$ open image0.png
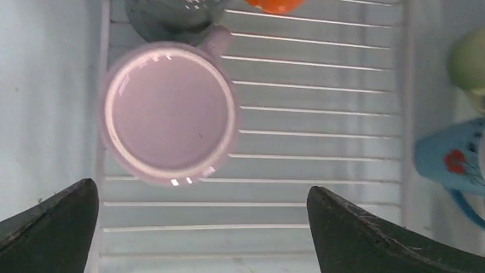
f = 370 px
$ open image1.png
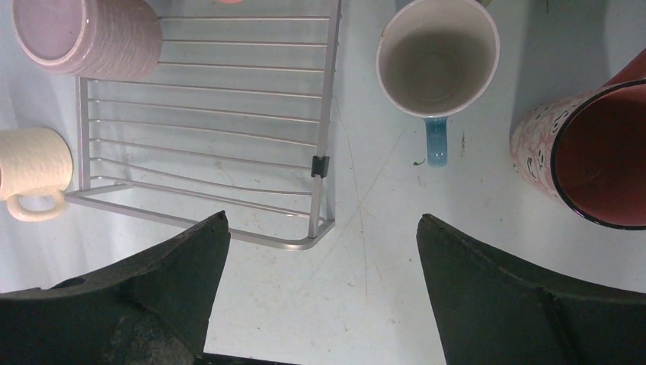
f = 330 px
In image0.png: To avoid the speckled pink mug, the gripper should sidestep right.
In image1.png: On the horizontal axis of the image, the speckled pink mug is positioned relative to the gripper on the right.
